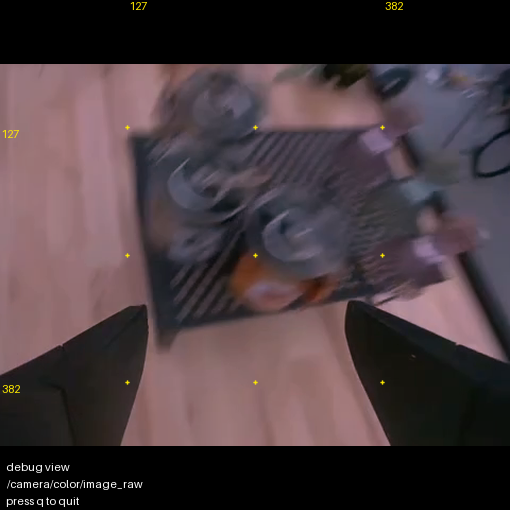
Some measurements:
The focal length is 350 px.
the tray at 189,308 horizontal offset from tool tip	0.04 meters left
